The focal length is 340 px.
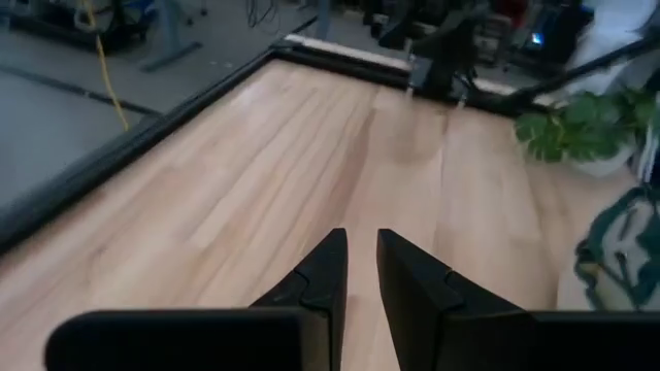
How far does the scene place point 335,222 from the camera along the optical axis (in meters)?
0.395

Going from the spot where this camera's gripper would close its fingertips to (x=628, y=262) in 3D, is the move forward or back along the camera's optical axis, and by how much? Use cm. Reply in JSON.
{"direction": "forward", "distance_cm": 11.3}

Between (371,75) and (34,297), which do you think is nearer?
(34,297)

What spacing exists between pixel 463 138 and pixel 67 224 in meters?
0.574

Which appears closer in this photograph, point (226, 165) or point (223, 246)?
point (223, 246)

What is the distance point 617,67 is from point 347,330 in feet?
2.186

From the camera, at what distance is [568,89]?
24.75 inches

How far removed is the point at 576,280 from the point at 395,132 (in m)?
0.360

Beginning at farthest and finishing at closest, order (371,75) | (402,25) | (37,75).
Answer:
(37,75) > (371,75) > (402,25)

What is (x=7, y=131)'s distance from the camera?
1.749 meters

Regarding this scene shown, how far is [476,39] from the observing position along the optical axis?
397 mm

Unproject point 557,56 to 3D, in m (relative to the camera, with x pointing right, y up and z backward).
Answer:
(2.429, 1.433, -3.573)

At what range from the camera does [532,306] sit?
0.339 metres

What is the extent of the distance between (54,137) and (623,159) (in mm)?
2320

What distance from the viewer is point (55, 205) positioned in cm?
34.0

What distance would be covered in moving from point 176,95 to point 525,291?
7.928 feet

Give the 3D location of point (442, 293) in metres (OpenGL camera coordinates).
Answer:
(0.021, -0.020, -0.065)

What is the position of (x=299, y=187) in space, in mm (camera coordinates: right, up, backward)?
(-43, 2, -433)

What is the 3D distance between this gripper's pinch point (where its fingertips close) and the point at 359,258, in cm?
25.5

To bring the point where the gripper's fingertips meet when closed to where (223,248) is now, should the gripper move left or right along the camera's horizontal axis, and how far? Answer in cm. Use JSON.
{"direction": "left", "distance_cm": 12.3}

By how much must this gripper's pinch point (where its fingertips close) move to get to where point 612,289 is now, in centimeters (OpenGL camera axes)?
(17.8, -4.9, -11.4)

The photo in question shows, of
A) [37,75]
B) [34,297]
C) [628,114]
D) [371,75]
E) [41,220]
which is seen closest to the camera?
[34,297]

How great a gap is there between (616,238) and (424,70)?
539 mm

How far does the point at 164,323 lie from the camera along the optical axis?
0.036 m

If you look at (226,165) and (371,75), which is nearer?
(226,165)

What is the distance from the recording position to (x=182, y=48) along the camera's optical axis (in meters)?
2.856

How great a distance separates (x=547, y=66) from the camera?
3595mm
